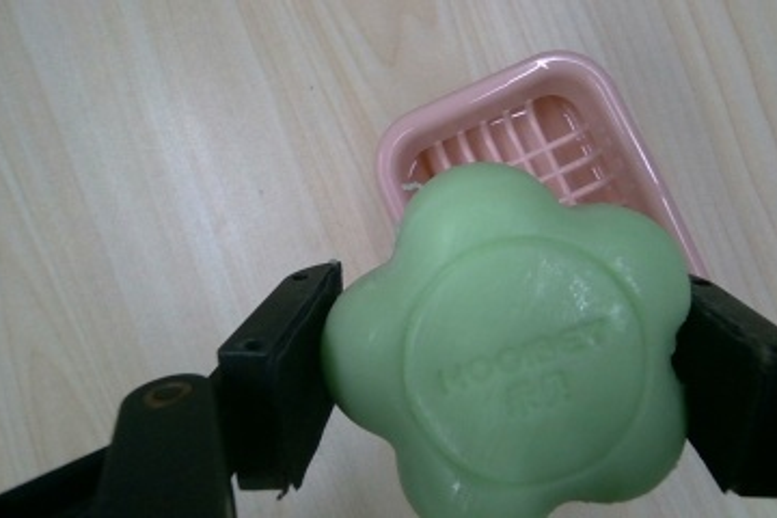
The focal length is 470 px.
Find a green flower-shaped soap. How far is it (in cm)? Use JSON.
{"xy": [508, 357], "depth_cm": 6.9}
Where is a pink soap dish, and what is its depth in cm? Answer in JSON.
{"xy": [594, 91], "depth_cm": 15.0}
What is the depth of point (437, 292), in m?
0.069
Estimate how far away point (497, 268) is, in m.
0.069
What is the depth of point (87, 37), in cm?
18.2
